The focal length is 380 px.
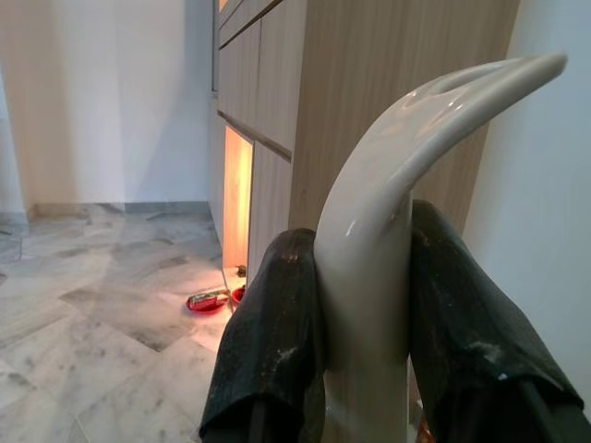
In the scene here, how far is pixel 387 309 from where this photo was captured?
0.233 ft

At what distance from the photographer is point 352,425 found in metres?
0.083

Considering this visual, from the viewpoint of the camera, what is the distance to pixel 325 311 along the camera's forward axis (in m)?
0.074

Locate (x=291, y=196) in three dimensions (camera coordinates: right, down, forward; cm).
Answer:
(-0.9, -3.7, 72.3)

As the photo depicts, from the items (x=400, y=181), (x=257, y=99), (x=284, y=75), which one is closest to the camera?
(x=400, y=181)

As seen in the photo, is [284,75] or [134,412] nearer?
[284,75]

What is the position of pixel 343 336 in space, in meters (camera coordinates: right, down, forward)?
(0.009, 0.024, 0.074)

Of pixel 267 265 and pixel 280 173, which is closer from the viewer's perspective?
pixel 267 265

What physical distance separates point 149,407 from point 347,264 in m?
1.157

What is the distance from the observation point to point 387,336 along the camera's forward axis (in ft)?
0.240

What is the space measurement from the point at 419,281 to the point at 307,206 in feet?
2.187

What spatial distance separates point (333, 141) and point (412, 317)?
666 millimetres

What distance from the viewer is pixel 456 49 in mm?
744

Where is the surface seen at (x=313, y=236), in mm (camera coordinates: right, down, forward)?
(4, 5, 80)

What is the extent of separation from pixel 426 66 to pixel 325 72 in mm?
214

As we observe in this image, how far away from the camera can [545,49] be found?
28.44 inches

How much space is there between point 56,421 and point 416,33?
123.5 cm

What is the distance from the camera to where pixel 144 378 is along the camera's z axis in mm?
1116

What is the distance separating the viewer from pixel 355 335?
0.240 feet

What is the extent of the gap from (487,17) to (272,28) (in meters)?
0.449

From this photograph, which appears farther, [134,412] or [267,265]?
[134,412]

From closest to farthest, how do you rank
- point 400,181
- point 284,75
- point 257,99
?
point 400,181, point 284,75, point 257,99

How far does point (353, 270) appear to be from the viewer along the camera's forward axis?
0.223 ft
